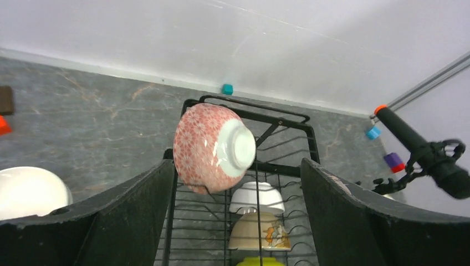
Looking at this photo, what's the depth of the pink bowl at column 214, row 146 (m)? Just the number.
Answer:
0.26
0.18 meters of clearance, enough for the pink bowl at column 214, row 146?
Answer:
yes
